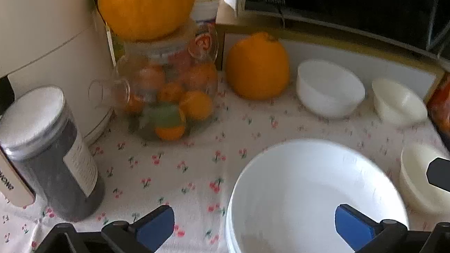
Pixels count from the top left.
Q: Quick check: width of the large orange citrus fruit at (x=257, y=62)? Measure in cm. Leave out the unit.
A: 9.3
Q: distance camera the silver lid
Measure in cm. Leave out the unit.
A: 14.8
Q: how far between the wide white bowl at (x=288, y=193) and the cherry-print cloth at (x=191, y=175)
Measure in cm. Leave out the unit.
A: 10.7
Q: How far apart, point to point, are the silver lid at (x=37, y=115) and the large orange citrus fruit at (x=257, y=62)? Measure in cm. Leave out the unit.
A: 27.3
